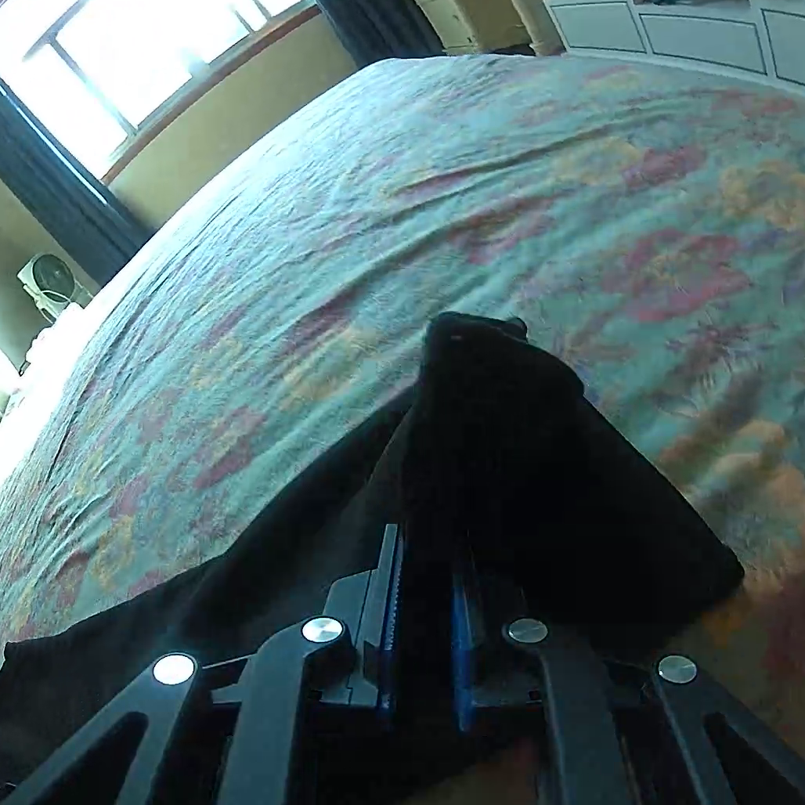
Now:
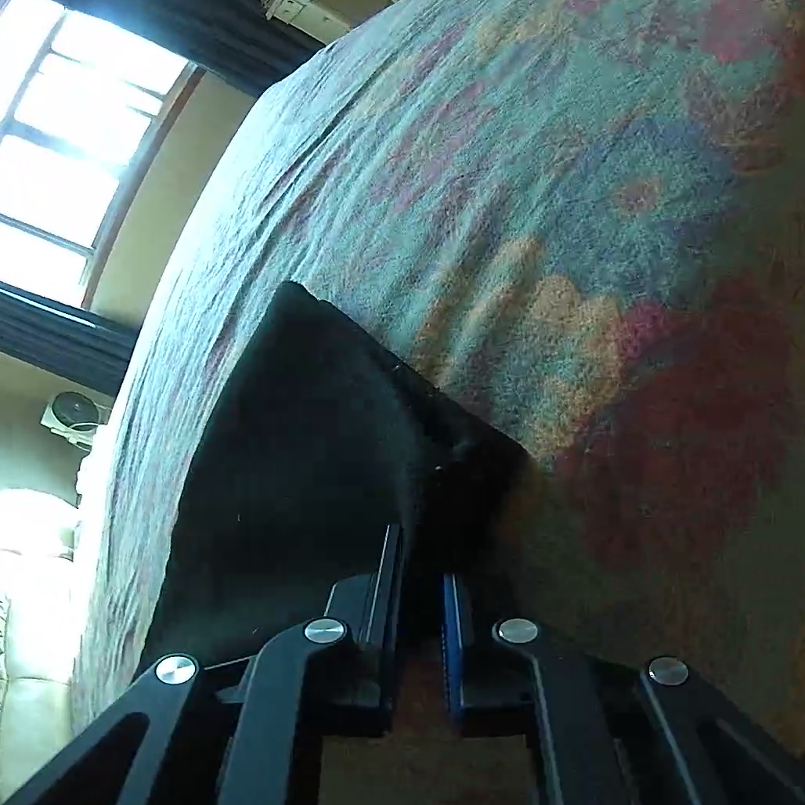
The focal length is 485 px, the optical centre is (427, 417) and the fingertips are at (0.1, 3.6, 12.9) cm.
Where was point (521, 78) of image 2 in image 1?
[776, 269]
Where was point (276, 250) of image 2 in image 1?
[433, 255]
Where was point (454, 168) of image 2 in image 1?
[708, 316]
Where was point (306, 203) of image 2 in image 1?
[485, 228]
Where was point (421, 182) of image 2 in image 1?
[667, 304]
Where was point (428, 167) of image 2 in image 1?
[675, 295]
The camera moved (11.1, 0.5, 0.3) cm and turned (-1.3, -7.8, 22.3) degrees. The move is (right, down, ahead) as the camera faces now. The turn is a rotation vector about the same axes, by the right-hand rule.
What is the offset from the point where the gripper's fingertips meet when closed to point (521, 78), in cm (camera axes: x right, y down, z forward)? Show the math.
In image 1: (776, 269)
Lens distortion: too large to triangulate
Estimated depth ≈ 14.7 cm
Right of the camera ≈ 3.5 cm
Down from the camera ≈ -12.7 cm
From the fingertips = (right, down, depth) − fingertips = (3.5, -12.7, 14.7) − (0.1, 3.6, 12.9) = (3.4, -16.3, 1.8) cm
Would closing now pinch that exact spot? no
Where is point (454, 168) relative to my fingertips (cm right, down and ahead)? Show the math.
In image 1: (708, 316)
Lens distortion: too large to triangulate
Estimated depth ≈ 16.0 cm
Right of the camera ≈ 1.0 cm
Down from the camera ≈ -9.1 cm
From the fingertips = (right, down, depth) − fingertips = (1.0, -9.1, 16.0) − (0.1, 3.6, 12.9) = (0.9, -12.7, 3.1) cm
Would closing now pinch that exact spot? no
